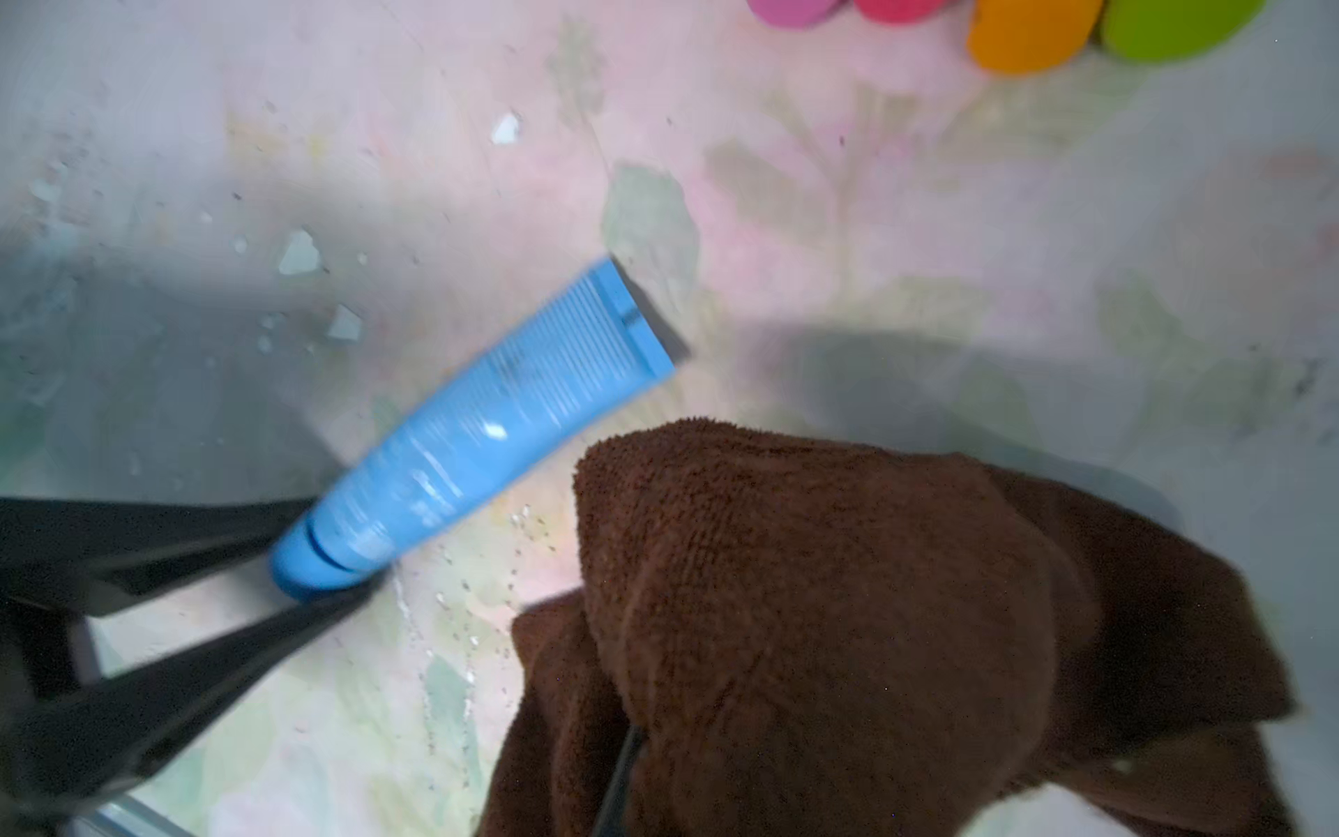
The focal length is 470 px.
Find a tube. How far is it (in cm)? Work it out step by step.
Pixel: (583, 356)
Edge pixels: (428, 400), (500, 491)
Apparent size = sqrt((500 - 428)^2 + (491 - 400)^2) = 116 px
Physical size ≈ 3.7 cm
Distance from the camera = focal length * physical size / apparent size = 470 * 3.7 / 116 = 15.0 cm
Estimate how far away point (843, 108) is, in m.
0.146
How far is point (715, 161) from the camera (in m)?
0.156
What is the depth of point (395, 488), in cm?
15.7
